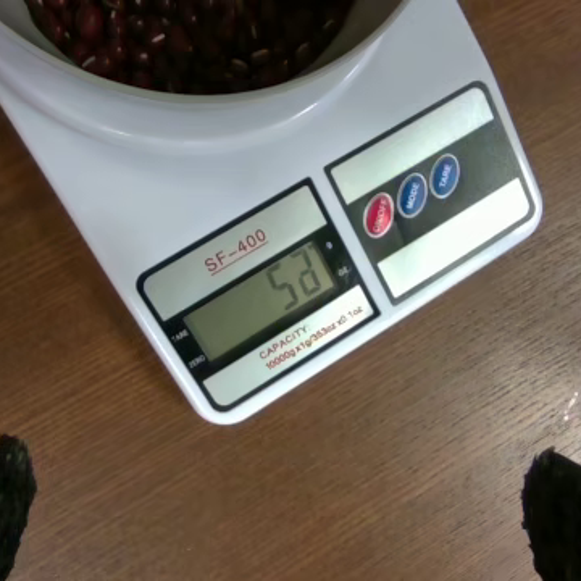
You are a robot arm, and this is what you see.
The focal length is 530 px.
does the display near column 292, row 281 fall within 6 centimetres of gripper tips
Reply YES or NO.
NO.
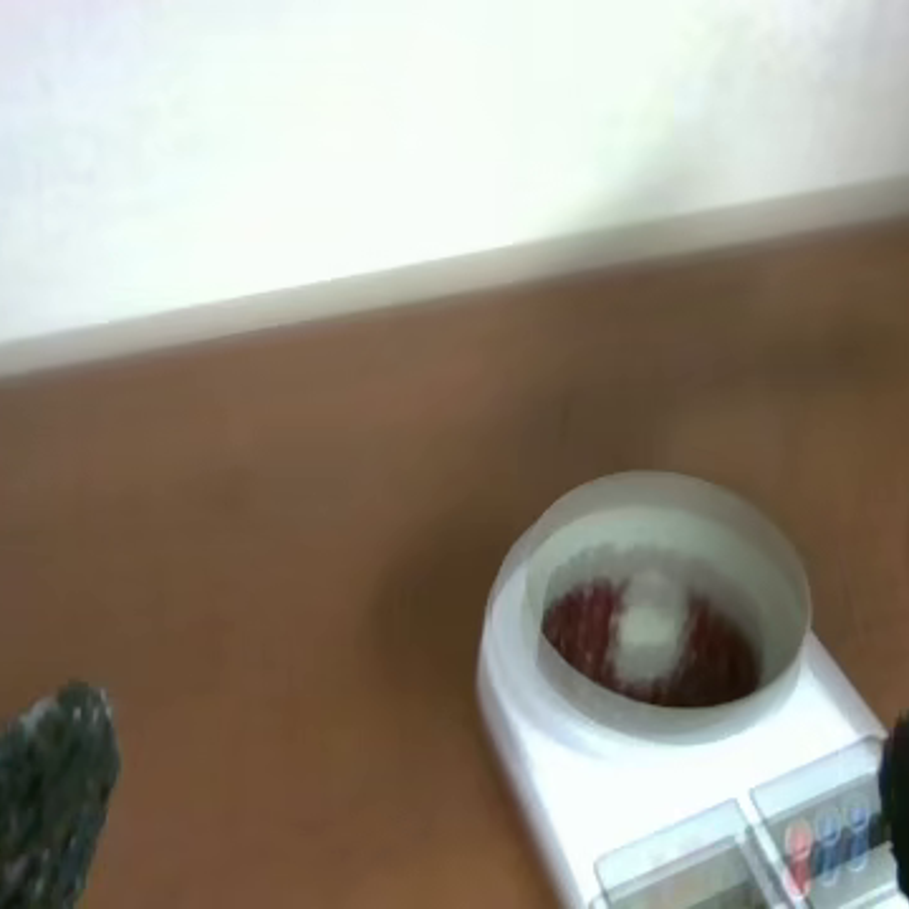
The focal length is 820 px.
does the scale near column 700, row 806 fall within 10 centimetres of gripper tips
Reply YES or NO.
NO.
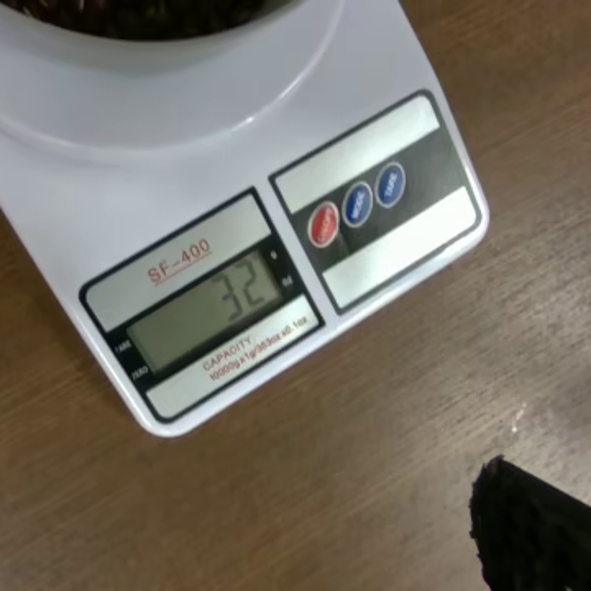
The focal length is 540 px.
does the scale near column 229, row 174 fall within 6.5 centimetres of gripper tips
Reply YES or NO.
NO.
